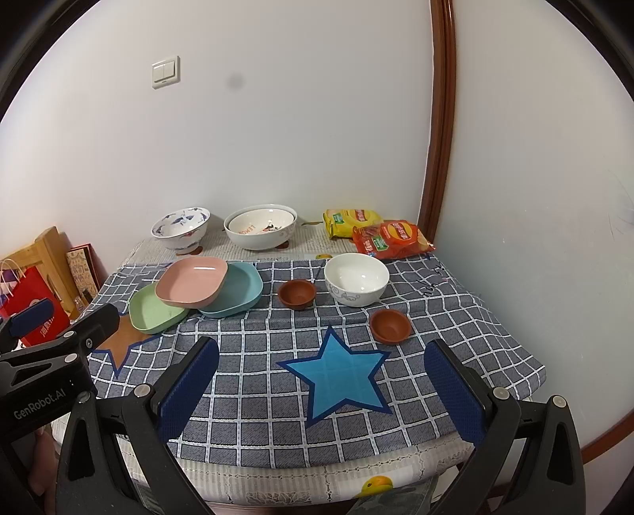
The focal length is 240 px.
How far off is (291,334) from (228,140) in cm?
54.5

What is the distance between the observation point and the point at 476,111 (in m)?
0.455

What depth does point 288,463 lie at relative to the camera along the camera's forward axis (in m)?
0.226

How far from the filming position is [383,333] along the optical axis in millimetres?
391

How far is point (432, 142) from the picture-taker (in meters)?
0.639

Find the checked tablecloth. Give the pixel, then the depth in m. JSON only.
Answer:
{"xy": [277, 396], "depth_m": 0.304}

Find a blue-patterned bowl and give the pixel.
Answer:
(180,227)

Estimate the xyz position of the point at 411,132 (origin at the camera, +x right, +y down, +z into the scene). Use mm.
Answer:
(277, -425, 633)

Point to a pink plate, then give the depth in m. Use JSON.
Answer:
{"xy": [193, 280], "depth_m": 0.456}

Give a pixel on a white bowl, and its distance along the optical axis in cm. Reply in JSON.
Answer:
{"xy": [355, 283], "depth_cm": 48.9}

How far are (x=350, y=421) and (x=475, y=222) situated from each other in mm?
588

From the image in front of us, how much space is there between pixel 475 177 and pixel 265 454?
0.749m

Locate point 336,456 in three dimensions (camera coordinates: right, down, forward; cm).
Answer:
(1.8, 22.9, 23.5)

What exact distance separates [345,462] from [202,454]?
182mm

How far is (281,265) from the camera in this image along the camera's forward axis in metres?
0.550

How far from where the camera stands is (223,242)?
2.122ft

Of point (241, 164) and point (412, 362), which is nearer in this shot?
point (412, 362)

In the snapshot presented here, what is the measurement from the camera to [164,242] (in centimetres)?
53.3

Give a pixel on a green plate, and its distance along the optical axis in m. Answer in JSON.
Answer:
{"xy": [155, 311], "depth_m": 0.419}

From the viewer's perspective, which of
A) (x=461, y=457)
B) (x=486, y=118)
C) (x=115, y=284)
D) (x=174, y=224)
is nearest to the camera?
(x=461, y=457)

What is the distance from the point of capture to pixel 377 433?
260mm

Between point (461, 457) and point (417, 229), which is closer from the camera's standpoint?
point (461, 457)

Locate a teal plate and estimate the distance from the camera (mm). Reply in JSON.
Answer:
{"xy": [235, 291], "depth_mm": 483}
